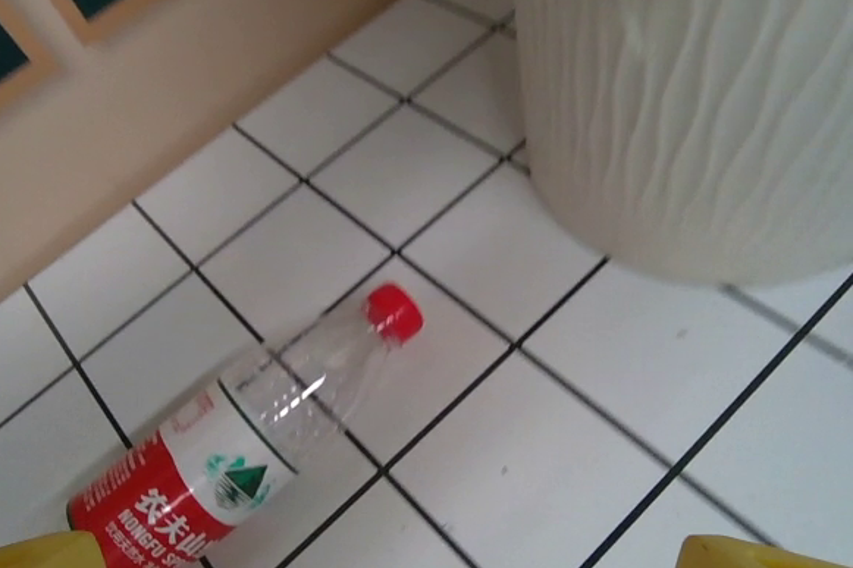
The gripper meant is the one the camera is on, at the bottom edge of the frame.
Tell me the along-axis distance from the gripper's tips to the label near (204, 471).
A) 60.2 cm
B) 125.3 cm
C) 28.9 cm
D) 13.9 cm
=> D
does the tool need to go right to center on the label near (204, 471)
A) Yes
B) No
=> B
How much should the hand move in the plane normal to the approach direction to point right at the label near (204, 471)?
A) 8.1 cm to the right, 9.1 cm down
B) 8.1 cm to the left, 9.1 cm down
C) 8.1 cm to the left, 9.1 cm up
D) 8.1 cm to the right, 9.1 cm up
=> B
